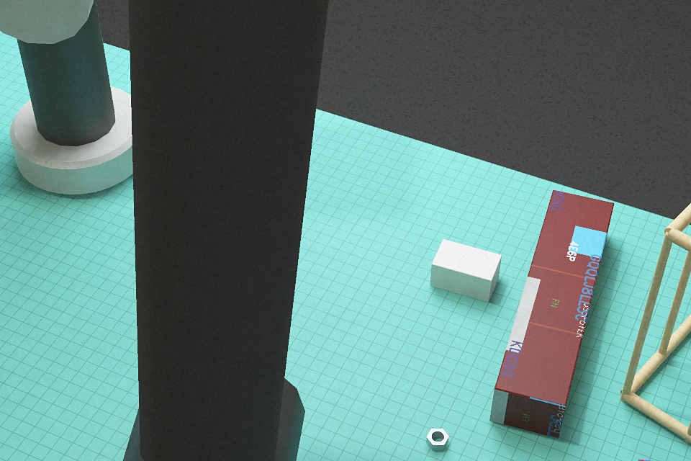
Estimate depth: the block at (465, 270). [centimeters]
The estimated depth of the block at (465, 270) from the camera is 87.9cm.
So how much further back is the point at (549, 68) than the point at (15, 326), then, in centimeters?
The depth offset of the point at (549, 68) relative to the point at (15, 326) is 125.6cm.
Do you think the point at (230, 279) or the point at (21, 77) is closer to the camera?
Comparing the point at (230, 279) and the point at (21, 77), the smaller distance from the camera belongs to the point at (230, 279).
